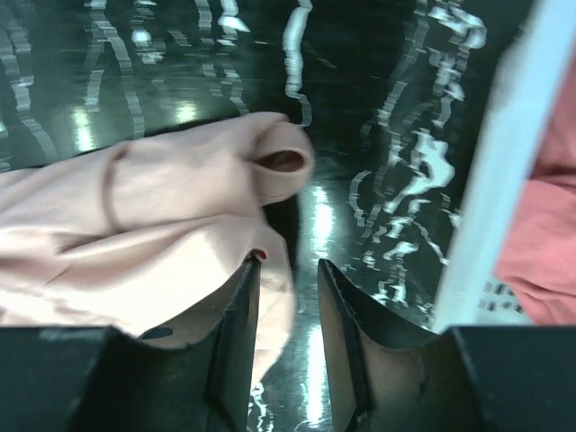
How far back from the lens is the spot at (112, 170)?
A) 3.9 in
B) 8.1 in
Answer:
B
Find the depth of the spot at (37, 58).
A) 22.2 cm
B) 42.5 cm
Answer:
A
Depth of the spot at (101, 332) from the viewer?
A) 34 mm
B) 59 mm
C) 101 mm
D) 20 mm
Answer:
A
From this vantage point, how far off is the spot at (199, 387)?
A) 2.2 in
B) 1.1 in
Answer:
A
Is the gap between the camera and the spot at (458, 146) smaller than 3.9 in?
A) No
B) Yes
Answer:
A
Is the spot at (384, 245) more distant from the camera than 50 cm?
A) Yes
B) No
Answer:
B
